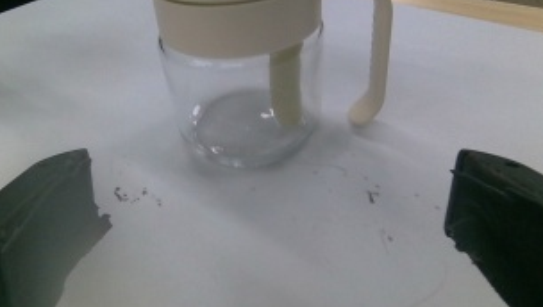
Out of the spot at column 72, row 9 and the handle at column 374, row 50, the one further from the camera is the spot at column 72, row 9.
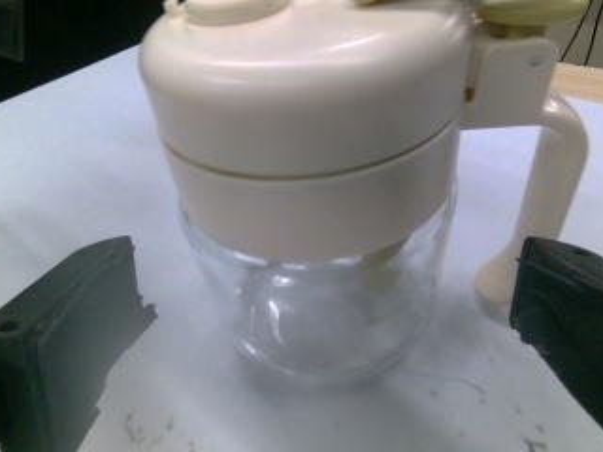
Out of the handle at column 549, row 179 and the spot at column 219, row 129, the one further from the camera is the handle at column 549, row 179.
